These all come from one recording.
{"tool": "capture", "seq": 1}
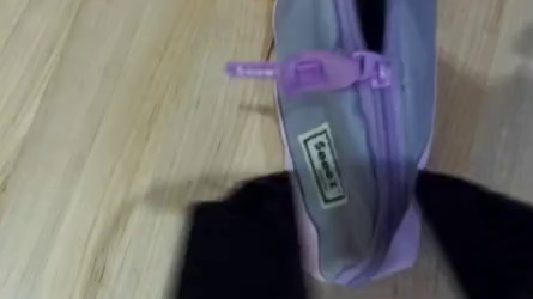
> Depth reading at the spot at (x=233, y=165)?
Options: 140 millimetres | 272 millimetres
272 millimetres
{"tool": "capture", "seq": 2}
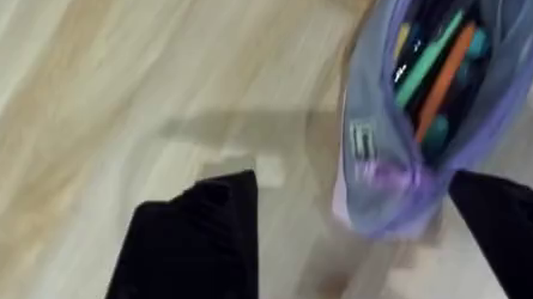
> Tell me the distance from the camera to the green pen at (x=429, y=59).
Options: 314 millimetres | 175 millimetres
314 millimetres
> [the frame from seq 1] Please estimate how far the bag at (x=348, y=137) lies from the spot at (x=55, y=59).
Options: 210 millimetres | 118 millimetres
210 millimetres
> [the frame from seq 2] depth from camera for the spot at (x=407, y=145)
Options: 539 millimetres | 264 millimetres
264 millimetres
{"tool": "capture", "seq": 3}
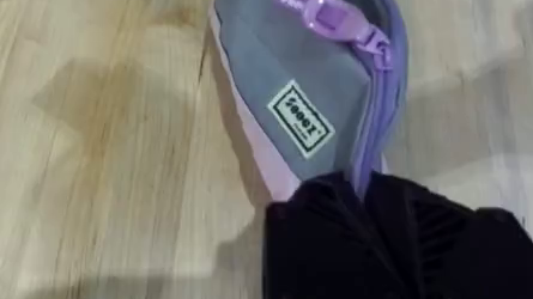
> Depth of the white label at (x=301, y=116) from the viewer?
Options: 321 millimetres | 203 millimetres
203 millimetres
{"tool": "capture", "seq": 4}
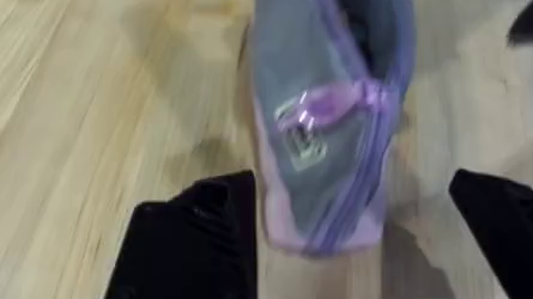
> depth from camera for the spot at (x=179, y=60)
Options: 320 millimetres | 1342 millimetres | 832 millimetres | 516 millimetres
320 millimetres
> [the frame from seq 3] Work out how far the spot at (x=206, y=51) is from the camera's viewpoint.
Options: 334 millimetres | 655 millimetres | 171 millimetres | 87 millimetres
334 millimetres
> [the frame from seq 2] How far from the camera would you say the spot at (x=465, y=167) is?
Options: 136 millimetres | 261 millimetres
261 millimetres
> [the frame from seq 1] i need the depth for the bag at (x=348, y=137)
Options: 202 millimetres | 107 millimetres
202 millimetres
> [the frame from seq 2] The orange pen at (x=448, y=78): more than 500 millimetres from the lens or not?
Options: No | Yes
No
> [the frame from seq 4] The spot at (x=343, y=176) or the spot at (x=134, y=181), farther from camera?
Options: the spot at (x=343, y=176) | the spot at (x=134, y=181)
the spot at (x=134, y=181)
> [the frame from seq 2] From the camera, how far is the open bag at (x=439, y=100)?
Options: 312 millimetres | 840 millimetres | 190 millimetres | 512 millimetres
312 millimetres
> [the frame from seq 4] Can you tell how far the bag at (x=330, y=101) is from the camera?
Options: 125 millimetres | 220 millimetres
220 millimetres
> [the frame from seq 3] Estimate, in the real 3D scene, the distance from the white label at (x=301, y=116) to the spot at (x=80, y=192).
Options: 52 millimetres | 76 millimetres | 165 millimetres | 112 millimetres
165 millimetres
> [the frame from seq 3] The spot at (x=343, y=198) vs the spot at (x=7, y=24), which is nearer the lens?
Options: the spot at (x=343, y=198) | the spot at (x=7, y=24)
the spot at (x=343, y=198)
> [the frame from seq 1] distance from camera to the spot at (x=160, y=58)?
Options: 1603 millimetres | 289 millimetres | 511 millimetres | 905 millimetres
289 millimetres
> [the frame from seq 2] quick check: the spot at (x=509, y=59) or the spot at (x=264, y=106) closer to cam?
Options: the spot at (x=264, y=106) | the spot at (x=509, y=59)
the spot at (x=509, y=59)
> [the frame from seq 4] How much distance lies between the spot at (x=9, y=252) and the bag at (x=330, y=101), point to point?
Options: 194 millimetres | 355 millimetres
194 millimetres
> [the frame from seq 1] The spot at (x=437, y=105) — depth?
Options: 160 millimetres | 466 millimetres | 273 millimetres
273 millimetres
